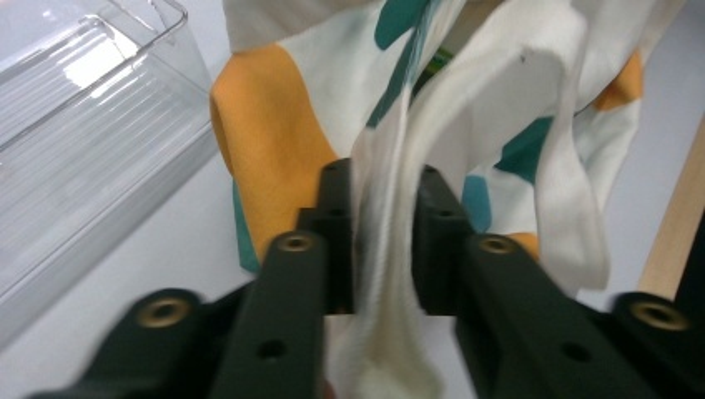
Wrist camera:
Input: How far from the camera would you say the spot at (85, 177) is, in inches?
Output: Estimated at 9.0 in.
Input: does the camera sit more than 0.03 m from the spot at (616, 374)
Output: yep
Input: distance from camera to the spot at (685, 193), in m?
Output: It's roughly 0.256 m from the lens.
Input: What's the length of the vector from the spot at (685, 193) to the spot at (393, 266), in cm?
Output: Straight line: 28.3 cm.
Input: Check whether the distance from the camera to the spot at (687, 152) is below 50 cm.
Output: yep
